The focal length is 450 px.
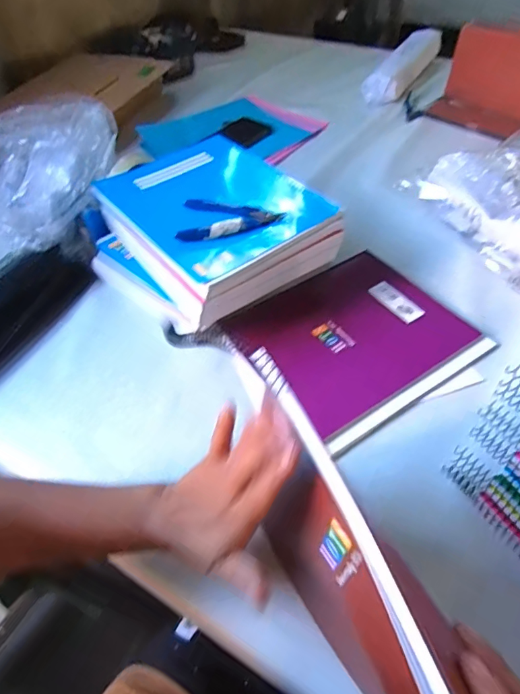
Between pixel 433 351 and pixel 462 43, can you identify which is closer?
pixel 433 351

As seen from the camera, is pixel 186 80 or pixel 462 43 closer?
pixel 462 43

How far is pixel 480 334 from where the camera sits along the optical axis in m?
0.526

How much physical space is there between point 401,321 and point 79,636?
87.1 centimetres

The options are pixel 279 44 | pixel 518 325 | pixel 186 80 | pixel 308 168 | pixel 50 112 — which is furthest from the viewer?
pixel 279 44

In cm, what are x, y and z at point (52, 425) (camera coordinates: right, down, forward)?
(-22.4, 8.5, 48.7)

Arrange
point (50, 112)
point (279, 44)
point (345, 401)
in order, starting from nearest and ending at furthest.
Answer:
point (345, 401) < point (50, 112) < point (279, 44)

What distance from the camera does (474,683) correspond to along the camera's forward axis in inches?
7.66

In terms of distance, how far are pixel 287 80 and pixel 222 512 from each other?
1.078m

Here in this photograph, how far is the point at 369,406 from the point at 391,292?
0.172 metres

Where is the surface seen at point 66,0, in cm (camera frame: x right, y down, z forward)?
(-46.1, -82.5, 107.4)

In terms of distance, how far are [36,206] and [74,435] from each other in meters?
0.295

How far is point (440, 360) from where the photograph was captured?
0.507 metres

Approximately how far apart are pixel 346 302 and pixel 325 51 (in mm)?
949

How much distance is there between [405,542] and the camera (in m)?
0.386

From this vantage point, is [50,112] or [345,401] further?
[50,112]

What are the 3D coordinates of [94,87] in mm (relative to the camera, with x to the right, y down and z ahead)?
(-348, -546, 950)

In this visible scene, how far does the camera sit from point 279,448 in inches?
11.10

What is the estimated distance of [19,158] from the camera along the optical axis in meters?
0.644

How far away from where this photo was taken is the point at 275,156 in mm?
795

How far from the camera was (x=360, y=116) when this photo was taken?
0.929 m

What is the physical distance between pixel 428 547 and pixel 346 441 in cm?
11.6

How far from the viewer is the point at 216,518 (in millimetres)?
314
